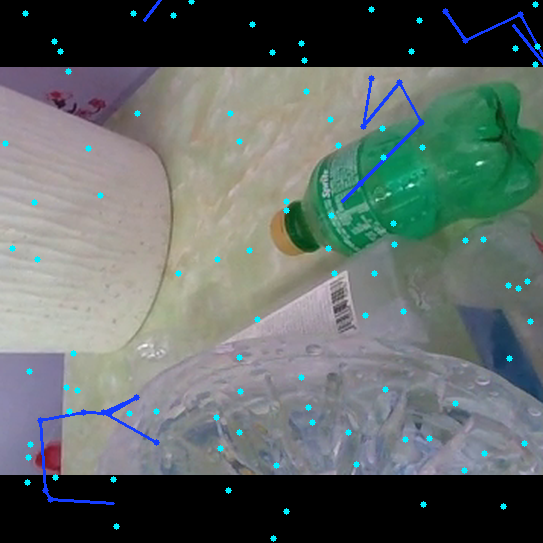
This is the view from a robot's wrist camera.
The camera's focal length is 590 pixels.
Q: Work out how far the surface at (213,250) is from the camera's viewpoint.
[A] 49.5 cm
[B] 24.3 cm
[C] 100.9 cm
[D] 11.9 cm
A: A
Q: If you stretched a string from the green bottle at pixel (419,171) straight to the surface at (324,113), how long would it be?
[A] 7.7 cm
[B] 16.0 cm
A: B
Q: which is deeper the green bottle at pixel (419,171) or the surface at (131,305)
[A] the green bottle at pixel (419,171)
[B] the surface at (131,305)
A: B
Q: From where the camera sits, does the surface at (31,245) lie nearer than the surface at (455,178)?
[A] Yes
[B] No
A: B
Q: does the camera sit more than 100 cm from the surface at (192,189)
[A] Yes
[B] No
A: B
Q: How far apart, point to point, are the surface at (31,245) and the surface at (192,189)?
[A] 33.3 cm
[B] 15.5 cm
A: B
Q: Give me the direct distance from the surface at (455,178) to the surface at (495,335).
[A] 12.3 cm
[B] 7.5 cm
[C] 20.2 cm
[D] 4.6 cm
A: B
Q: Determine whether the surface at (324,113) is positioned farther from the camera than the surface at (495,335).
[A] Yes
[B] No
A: A
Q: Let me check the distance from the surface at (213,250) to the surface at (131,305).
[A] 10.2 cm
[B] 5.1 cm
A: A
